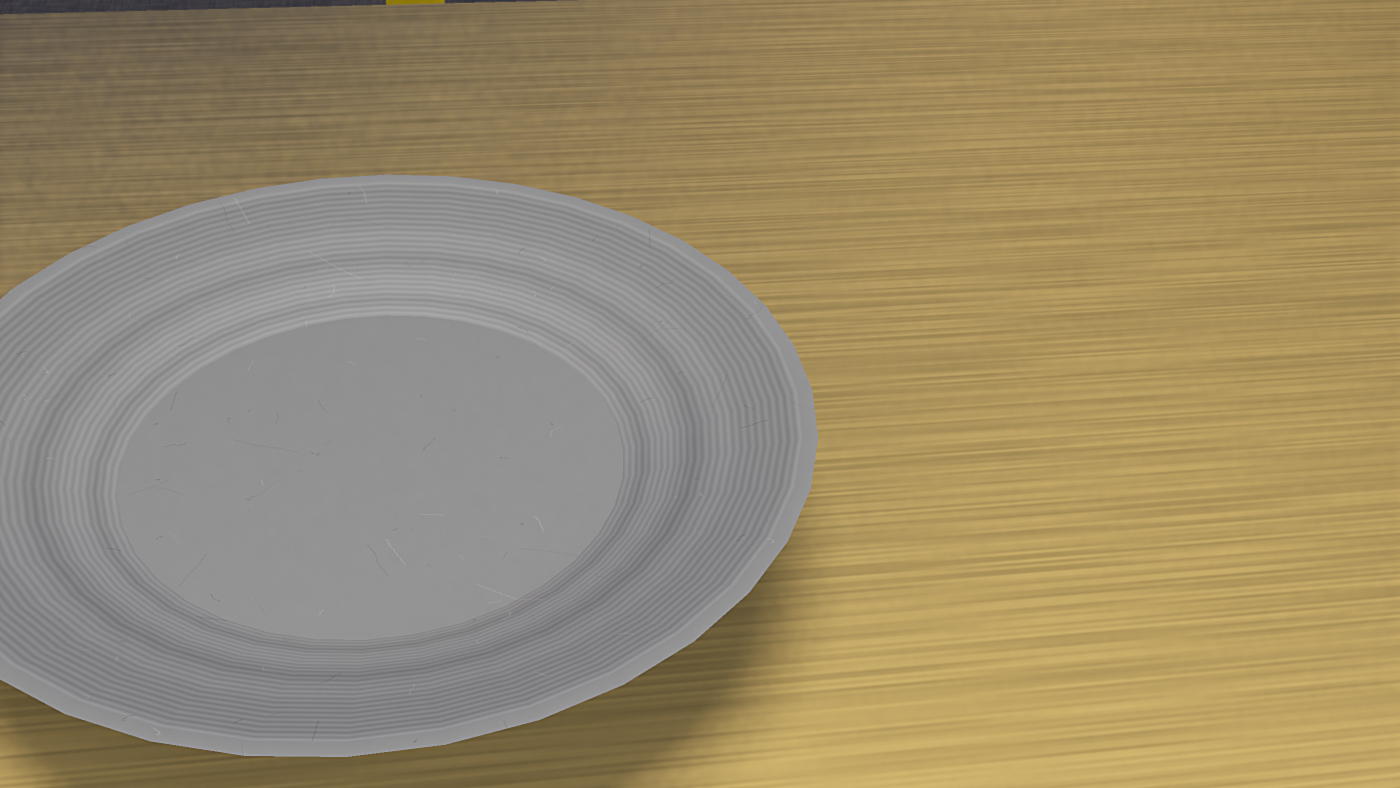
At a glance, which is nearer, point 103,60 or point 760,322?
point 760,322

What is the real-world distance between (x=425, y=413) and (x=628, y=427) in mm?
44

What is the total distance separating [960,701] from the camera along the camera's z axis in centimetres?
30.4

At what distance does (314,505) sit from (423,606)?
3.7 centimetres

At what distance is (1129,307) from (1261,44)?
6.61 inches

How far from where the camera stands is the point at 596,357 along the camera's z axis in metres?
0.371

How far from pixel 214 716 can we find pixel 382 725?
0.028m

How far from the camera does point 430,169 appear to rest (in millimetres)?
444

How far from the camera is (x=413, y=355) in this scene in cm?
37.2

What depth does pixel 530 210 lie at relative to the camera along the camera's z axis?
398 millimetres

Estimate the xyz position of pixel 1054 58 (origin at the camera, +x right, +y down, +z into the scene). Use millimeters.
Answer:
(110, -104, 513)

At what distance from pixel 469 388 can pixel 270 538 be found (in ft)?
0.196

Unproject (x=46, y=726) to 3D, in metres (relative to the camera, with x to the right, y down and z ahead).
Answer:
(-0.114, 0.058, 0.289)

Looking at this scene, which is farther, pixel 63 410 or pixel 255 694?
pixel 63 410

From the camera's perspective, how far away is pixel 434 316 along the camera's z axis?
384 mm

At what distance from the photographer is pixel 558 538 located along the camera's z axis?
0.327m

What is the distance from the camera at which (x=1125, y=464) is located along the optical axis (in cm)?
35.9

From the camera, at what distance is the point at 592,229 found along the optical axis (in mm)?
393

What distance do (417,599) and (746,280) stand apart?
134 mm

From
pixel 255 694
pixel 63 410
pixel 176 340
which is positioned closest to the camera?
pixel 255 694

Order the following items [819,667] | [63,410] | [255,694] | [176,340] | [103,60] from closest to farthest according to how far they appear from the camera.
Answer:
[255,694], [819,667], [63,410], [176,340], [103,60]

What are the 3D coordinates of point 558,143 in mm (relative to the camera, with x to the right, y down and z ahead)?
(-39, -69, 458)
